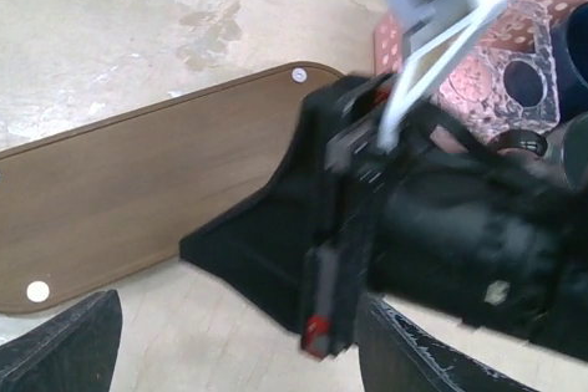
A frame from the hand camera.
1. gripper to the pink basket at (508, 35): go left or go right?
right
2. If we only count the gripper's forward direction, how far is the pink basket at (508, 35) from the fingertips? Roughly is fine.
29 cm
